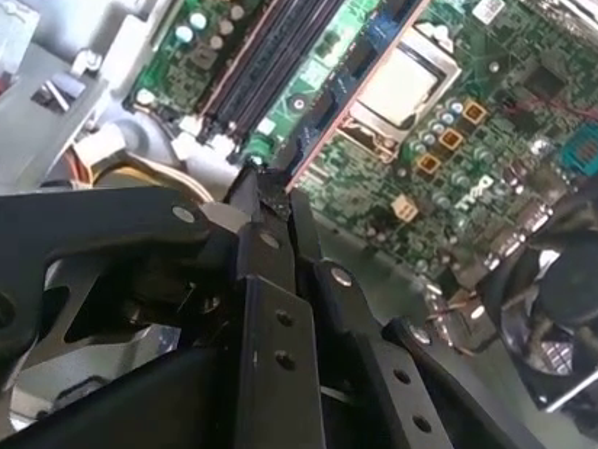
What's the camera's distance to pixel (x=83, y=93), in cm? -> 29.1 cm.
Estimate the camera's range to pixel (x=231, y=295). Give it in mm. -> 102 mm.
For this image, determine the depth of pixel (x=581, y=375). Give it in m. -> 0.247 m.
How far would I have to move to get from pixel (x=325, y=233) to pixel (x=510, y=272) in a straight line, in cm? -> 11.0 cm.
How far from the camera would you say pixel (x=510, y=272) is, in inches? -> 12.4 in.
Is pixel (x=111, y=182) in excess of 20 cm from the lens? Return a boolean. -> True
